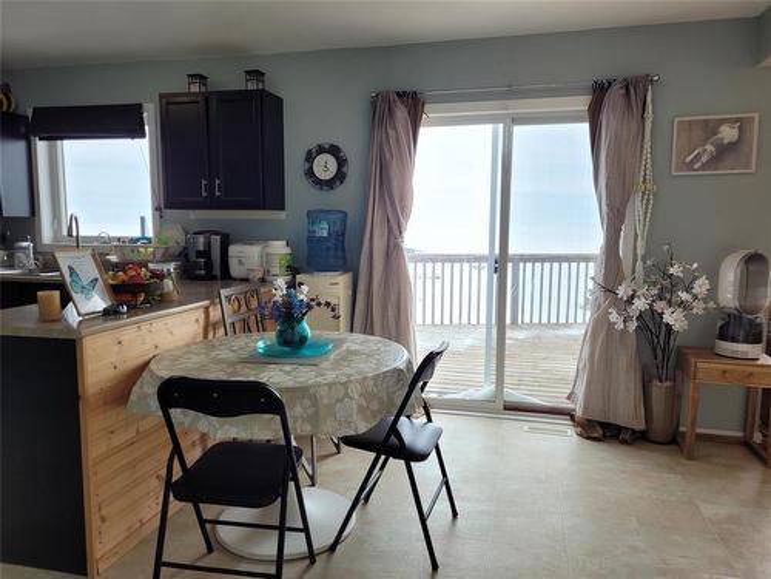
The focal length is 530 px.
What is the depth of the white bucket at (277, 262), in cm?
366.0
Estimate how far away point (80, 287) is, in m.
2.191
